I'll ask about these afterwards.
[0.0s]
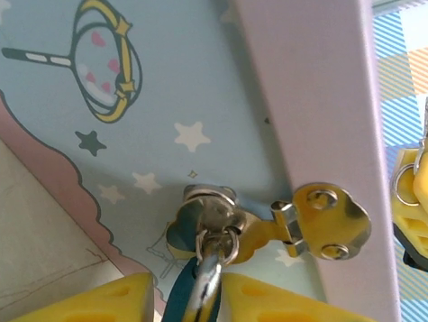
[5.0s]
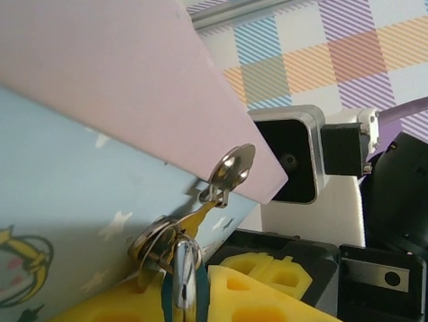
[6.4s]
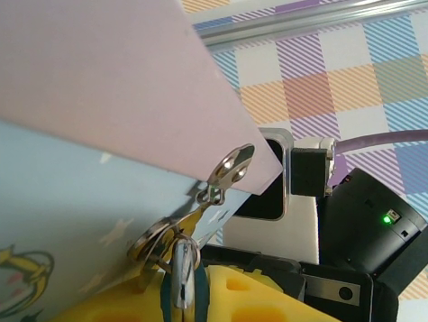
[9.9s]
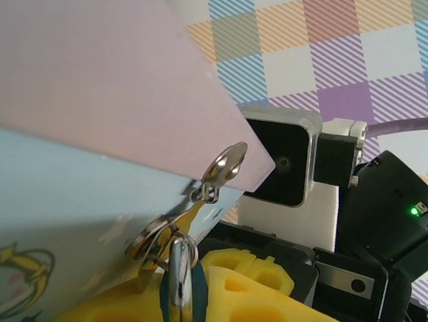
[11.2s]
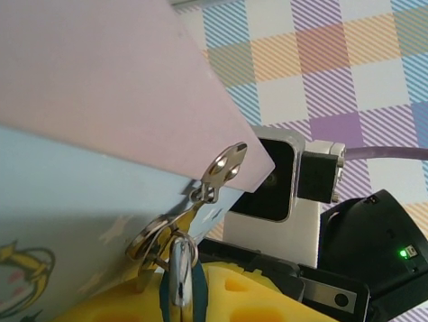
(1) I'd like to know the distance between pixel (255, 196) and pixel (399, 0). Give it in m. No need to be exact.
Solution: 0.68 metres
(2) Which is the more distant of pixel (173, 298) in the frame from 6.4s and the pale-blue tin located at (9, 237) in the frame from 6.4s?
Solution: pixel (173, 298) in the frame from 6.4s
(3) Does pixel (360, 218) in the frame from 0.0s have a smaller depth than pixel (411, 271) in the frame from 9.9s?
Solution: yes
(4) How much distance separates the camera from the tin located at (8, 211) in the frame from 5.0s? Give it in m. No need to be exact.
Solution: 0.04 metres
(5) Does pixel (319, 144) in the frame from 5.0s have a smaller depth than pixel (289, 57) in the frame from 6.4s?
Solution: yes
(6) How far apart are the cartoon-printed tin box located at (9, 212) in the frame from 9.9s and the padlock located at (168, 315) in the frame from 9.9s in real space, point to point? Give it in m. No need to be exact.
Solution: 0.04 metres
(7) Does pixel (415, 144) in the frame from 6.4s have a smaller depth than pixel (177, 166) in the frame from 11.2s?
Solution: no
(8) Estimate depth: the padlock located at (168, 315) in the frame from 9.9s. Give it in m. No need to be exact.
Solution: 0.07 metres
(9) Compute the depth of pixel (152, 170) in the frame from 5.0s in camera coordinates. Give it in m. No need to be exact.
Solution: 0.06 metres
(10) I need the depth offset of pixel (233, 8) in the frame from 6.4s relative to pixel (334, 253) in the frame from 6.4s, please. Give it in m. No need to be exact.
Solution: 0.47 metres
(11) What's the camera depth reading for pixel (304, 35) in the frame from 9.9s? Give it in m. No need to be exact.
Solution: 0.68 metres
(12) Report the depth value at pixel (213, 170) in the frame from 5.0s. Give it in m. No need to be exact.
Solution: 0.08 metres
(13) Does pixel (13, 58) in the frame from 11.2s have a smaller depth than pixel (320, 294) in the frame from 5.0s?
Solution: yes
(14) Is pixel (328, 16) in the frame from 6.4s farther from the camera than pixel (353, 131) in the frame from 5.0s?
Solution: yes
